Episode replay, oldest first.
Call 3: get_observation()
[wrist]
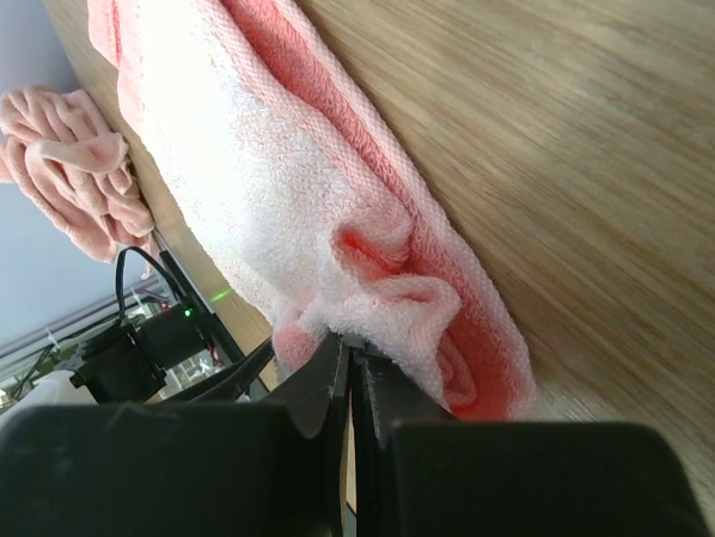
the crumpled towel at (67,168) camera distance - 0.450 m.
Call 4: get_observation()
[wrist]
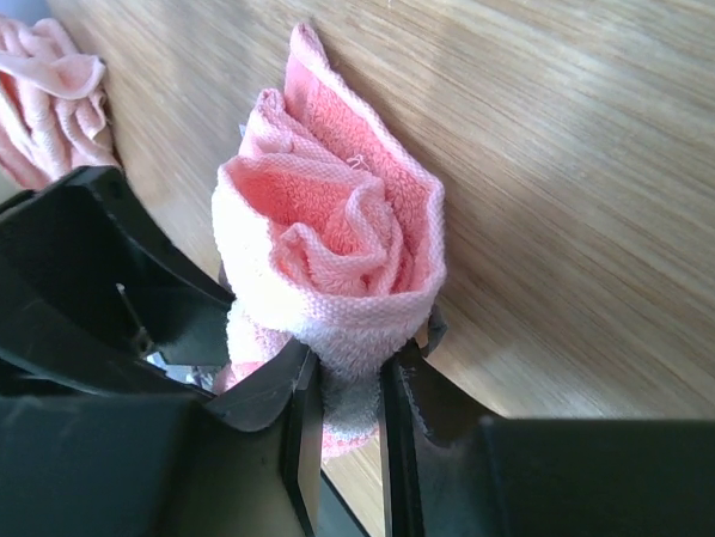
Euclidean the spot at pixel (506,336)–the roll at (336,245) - 0.051 m.
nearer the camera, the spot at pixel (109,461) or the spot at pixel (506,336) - The spot at pixel (109,461).
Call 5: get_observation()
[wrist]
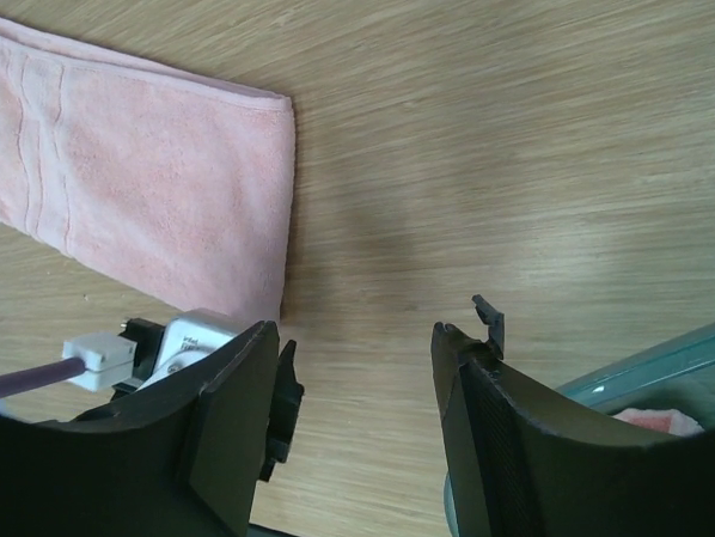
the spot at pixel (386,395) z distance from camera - 0.346 m.
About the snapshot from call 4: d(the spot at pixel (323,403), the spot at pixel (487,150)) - 0.067 m.
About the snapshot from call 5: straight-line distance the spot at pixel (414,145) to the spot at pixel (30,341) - 0.578 m.
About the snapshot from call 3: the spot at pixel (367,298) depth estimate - 0.116 m.
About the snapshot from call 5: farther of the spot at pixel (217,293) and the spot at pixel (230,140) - The spot at pixel (217,293).
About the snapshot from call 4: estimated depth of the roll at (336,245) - 0.124 m.
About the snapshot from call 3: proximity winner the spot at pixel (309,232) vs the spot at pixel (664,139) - The spot at pixel (664,139).
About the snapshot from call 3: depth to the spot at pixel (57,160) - 0.419 m.
